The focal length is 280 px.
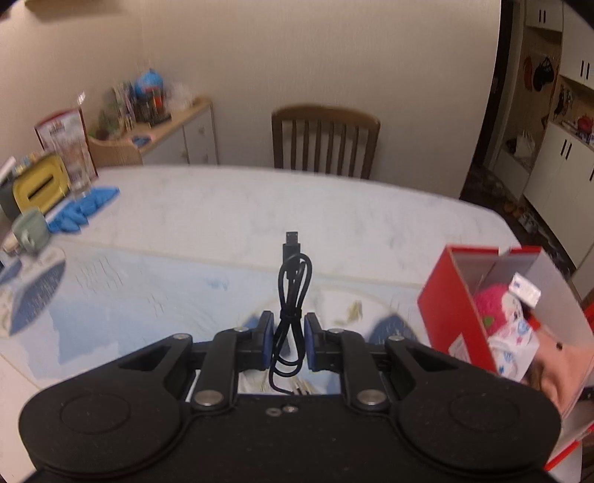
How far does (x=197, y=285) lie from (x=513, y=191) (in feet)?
9.518

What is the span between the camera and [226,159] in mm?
1301

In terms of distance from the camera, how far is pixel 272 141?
3.970 feet

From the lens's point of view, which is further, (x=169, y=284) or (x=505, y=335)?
(x=169, y=284)

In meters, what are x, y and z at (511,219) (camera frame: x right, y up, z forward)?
(1.948, 0.308, 1.876)

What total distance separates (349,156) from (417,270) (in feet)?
2.875

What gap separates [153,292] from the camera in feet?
1.203

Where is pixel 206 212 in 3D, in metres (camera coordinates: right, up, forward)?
(-0.162, 0.079, 0.506)

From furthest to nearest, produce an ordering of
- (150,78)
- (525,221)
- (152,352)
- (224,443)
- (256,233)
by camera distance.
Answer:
(525,221) → (150,78) → (256,233) → (152,352) → (224,443)

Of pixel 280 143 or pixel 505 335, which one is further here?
pixel 280 143

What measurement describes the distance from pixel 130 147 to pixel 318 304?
0.681 meters

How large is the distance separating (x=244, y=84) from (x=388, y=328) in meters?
1.132

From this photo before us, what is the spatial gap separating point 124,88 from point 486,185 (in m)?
2.943

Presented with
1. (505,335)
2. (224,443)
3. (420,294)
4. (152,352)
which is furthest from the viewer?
(420,294)

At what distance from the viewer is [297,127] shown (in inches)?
43.27

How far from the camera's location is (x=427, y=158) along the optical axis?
45.46 inches

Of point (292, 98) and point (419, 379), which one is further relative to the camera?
point (292, 98)

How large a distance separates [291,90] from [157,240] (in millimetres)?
923

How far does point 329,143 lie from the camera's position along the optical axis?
3.711ft

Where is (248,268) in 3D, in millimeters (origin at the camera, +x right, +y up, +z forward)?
(-64, -21, 407)

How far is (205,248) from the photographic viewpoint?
43.6 cm

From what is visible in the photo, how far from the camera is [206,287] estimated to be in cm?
37.7

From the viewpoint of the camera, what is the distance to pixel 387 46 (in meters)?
0.839
